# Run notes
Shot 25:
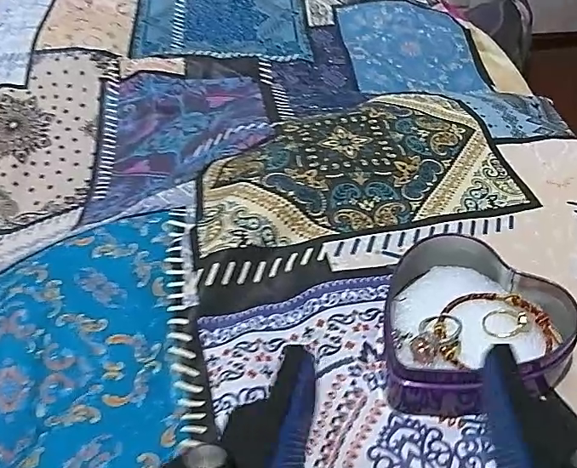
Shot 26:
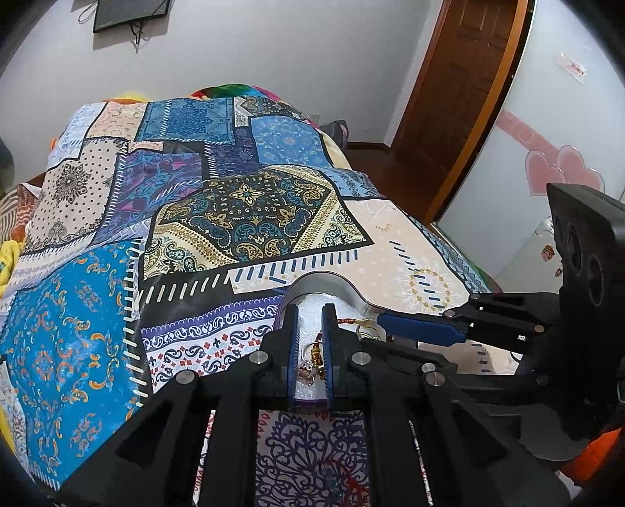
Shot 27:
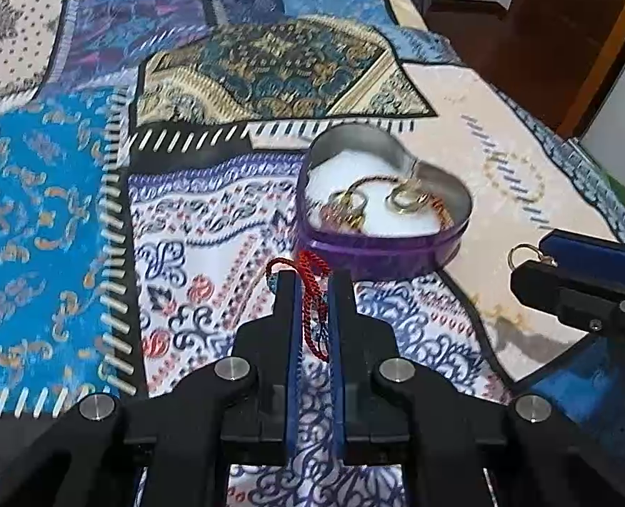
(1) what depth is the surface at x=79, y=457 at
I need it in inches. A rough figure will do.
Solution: 2 inches.
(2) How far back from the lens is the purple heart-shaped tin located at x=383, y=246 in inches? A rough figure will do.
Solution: 8 inches.
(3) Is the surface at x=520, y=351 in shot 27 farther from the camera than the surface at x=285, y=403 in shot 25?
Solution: Yes.
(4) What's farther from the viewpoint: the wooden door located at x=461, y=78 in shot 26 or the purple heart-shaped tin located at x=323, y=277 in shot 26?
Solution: The wooden door.
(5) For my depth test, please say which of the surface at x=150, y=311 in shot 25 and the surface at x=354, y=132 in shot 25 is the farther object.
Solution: The surface at x=354, y=132 in shot 25.
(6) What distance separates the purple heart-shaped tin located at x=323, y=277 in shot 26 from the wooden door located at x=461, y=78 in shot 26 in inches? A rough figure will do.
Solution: 76 inches.
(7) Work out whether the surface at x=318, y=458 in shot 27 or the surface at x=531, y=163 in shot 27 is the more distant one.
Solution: The surface at x=531, y=163 in shot 27.
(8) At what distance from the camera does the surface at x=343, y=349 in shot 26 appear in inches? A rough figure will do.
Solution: 3 inches.
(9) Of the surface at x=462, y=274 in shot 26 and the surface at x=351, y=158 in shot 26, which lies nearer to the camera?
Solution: The surface at x=462, y=274 in shot 26.
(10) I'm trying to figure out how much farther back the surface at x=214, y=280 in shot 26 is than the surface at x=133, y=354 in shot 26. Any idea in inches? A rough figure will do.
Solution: 2 inches.
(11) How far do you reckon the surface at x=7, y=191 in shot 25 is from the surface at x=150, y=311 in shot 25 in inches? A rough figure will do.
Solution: 12 inches.
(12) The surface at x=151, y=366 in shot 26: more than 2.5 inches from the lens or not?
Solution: Yes.
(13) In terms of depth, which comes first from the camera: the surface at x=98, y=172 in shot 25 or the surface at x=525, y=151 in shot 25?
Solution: The surface at x=525, y=151 in shot 25.
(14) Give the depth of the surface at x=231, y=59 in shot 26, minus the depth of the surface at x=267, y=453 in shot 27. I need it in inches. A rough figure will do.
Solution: 34 inches.
